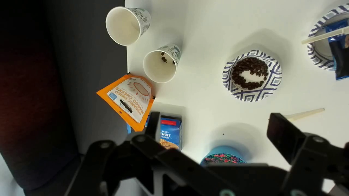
**I'm wondering how far the blue box @ x=171, y=130 is from the patterned paper bowl @ x=249, y=95. [mm] A rough figure will do.**
281 millimetres

**I'm wondering how far the pale spoon @ x=306, y=113 is from the surface at x=255, y=98. [mm] A rough figure will do.**
166 millimetres

**I'm wondering how far the surface at x=142, y=116 is from the surface at x=184, y=131. [mm] A rough figure will do.**
222 millimetres

**I'm wondering how far the surface at x=270, y=155 is from the surface at x=110, y=13. [mm] A rough figure will do.**
661 millimetres

**I'm wondering how far the surface at x=11, y=182 is from the surface at x=224, y=66. [mm] A rough figure will do.**
1174 millimetres

**How far away does the blue box @ x=171, y=130 sit from the point where this was shot (mm)? A rough figure will do.**
689 millimetres

